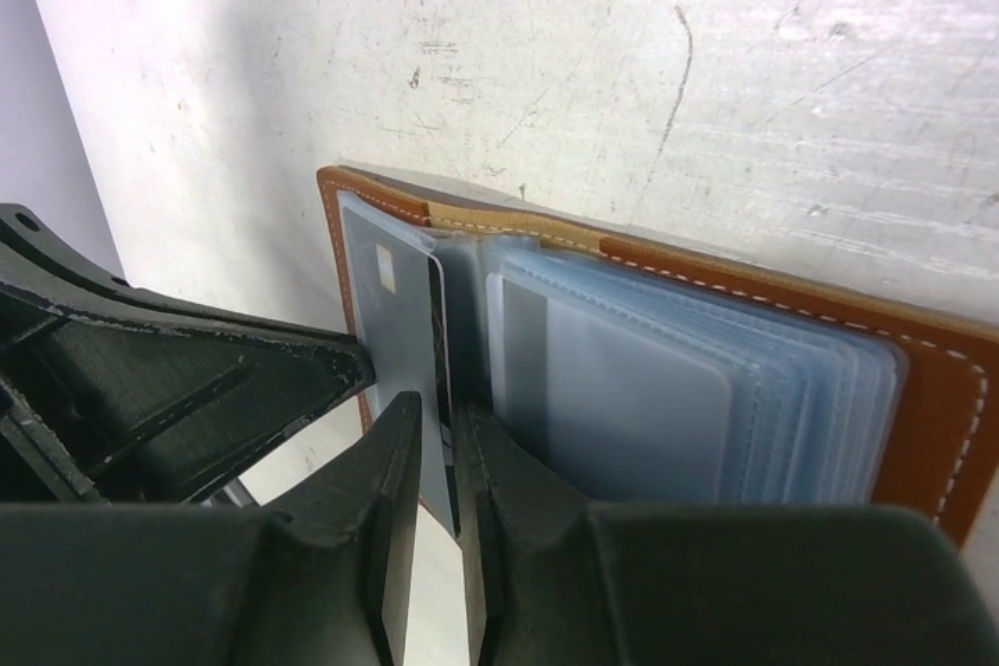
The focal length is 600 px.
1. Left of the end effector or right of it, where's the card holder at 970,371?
right
